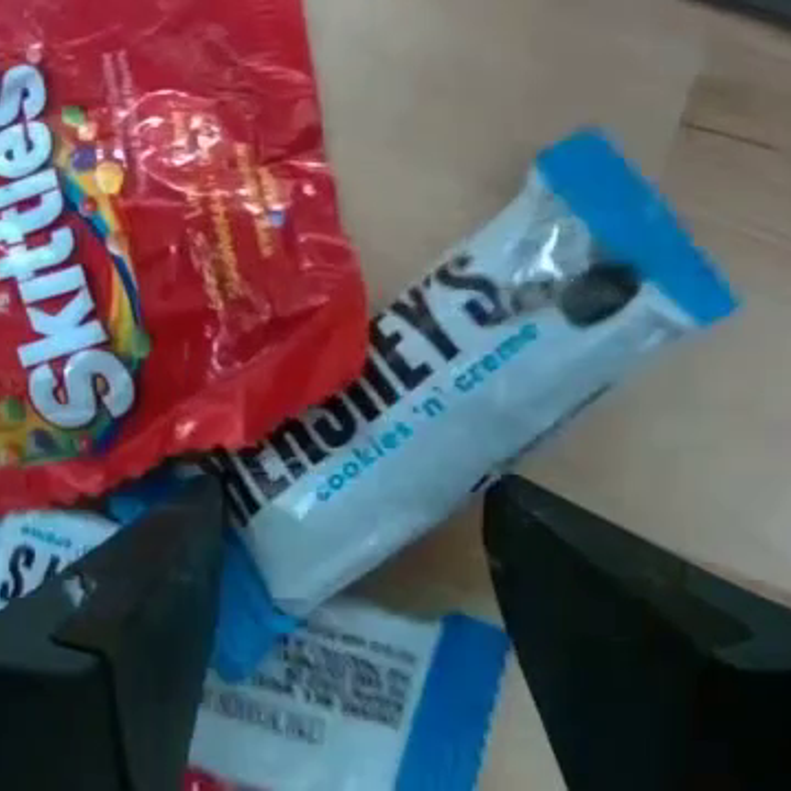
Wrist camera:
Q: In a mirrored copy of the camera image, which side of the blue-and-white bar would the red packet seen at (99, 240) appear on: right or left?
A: right
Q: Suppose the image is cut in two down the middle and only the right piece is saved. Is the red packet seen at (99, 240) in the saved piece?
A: no
